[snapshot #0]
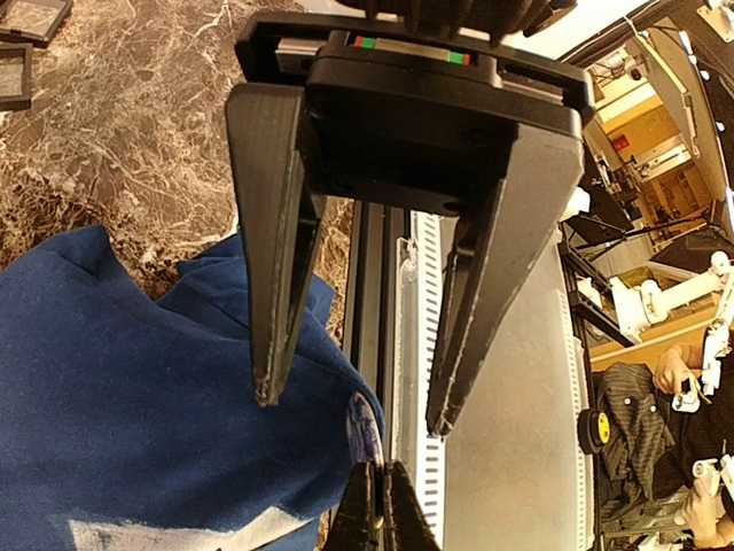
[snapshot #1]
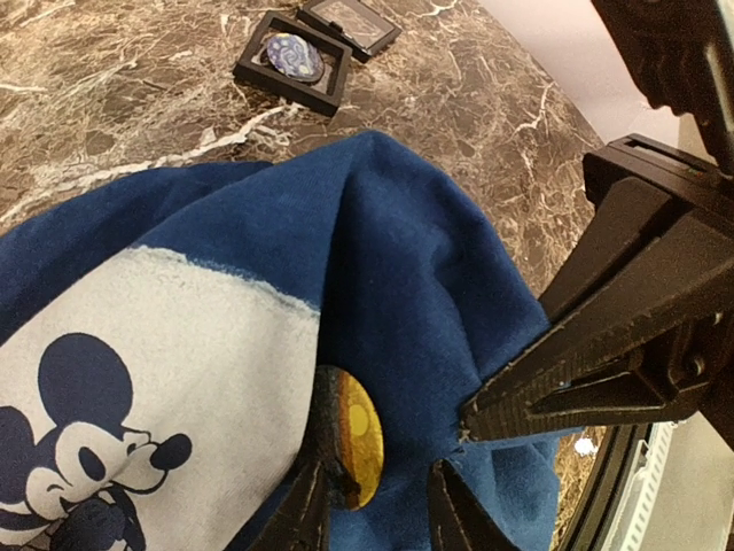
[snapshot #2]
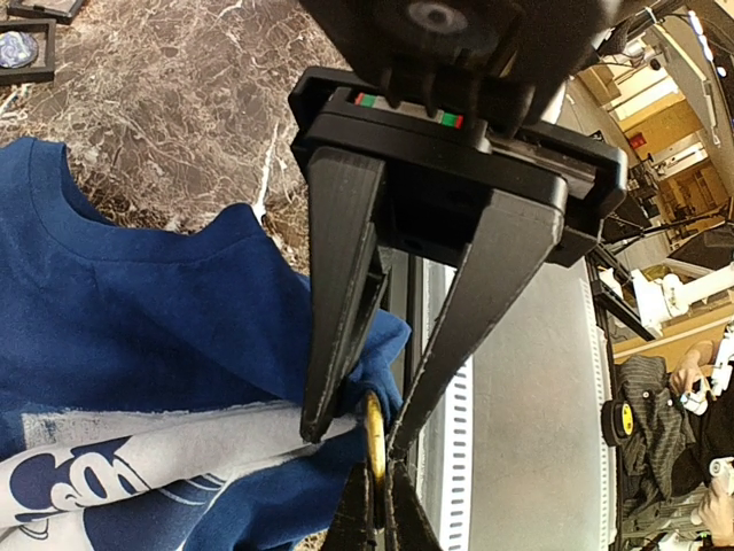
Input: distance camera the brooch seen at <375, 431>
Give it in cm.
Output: 9.7 cm
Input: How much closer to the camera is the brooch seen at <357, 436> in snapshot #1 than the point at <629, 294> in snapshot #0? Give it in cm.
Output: 73.3 cm
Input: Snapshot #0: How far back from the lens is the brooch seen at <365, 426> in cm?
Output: 11.1 cm
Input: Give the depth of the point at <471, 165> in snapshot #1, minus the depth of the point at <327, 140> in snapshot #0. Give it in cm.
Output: 16.5 cm
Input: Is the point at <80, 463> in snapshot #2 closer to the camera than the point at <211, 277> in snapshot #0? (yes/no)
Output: yes
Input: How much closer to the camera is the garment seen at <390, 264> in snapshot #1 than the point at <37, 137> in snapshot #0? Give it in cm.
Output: 10.8 cm
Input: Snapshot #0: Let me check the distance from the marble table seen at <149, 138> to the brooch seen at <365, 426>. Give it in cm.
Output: 28.0 cm
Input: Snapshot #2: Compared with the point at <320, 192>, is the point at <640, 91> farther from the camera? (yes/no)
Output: yes
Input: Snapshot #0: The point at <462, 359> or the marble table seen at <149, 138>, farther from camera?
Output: the marble table seen at <149, 138>
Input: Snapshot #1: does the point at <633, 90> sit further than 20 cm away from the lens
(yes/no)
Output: yes
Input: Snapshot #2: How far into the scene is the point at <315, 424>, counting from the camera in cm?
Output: 10.5 cm
